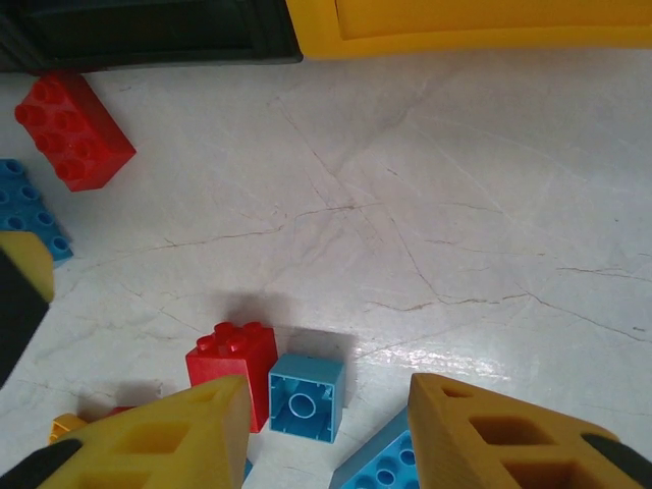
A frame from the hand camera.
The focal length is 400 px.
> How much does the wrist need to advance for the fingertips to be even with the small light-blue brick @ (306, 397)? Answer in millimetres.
Around 67 mm.
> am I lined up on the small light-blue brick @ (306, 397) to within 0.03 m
No.
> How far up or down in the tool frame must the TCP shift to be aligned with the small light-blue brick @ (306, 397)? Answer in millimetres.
Down by 73 mm.
